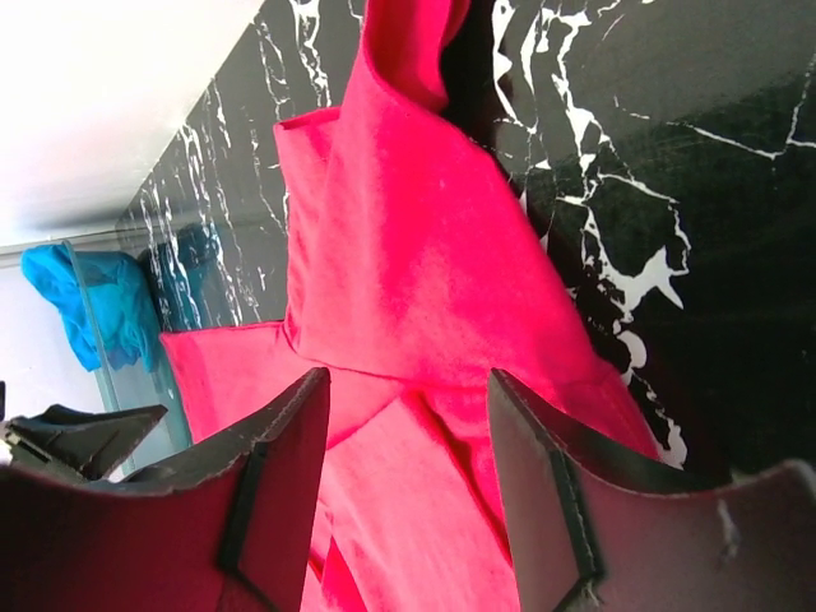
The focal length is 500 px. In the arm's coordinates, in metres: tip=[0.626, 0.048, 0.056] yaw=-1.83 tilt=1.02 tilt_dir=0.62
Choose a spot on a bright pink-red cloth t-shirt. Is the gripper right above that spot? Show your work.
Bright pink-red cloth t-shirt: pixel (426, 286)
Where the gripper would land: (485, 350)
Error right in the image: about -0.029 m
Error up in the image: about 0.017 m
Image right, in the arm's axes = (cos(yaw), sin(yaw)) = (cos(-1.83), sin(-1.83)) = (-0.256, -0.967)
Image up, in the arm's axes = (-sin(yaw), cos(yaw)) = (0.967, -0.256)
Move = error right * image right + error up * image up = -0.029 * (-0.256, -0.967) + 0.017 * (0.967, -0.256) = (0.024, 0.024) m
Goal = tip + move = (0.626, 0.048) + (0.024, 0.024) = (0.650, 0.072) m
Length of the move = sqrt(0.024^2 + 0.024^2) = 0.034 m
Lined up (within 0.02 m)? 0.034 >= 0.02, so no
